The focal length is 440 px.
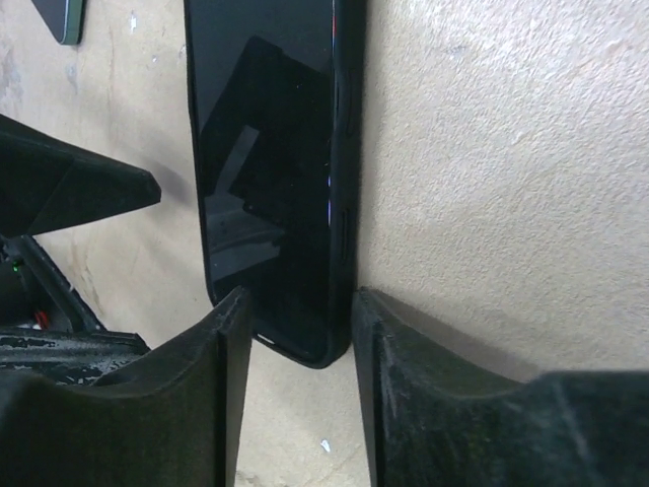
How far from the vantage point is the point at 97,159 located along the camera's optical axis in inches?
6.88

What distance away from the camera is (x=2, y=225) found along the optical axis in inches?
7.30

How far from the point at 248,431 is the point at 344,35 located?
194mm

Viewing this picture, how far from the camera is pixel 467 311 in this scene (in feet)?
0.419

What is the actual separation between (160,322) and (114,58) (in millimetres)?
150

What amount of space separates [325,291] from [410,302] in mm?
29

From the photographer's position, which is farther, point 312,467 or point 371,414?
point 312,467

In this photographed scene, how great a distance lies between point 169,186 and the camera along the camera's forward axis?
0.217 m

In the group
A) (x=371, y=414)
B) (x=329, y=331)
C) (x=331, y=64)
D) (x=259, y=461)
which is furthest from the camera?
(x=259, y=461)

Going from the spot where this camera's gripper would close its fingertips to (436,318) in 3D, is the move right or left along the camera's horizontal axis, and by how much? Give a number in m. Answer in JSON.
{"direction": "right", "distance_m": 0.042}

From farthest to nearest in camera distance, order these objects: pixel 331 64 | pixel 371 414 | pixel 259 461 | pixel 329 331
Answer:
pixel 259 461 > pixel 329 331 > pixel 331 64 > pixel 371 414

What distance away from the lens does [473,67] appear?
0.110 m

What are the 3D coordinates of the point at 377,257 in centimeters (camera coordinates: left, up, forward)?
(-1.7, -0.4, 14.4)

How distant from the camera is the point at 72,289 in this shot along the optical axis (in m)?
0.360

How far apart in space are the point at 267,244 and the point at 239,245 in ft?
0.055

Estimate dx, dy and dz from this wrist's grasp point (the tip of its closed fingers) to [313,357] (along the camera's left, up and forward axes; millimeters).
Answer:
(-4, -25, 13)

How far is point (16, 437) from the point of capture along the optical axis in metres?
0.031

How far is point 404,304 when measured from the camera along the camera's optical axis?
0.142 meters

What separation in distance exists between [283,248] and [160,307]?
0.137 meters

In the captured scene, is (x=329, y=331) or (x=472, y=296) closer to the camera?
(x=472, y=296)

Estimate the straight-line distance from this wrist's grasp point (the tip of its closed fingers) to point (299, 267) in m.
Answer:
0.011

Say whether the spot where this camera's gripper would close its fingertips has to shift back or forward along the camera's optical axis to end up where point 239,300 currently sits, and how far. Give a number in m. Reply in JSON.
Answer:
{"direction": "back", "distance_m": 0.023}

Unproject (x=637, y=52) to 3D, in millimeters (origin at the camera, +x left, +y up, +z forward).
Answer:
(-62, 38, 89)

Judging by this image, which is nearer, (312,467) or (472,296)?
(472,296)

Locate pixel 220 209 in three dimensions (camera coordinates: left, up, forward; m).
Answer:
(0.042, 0.014, 0.176)

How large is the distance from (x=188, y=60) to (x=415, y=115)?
3.77 inches

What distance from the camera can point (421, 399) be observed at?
0.063 meters
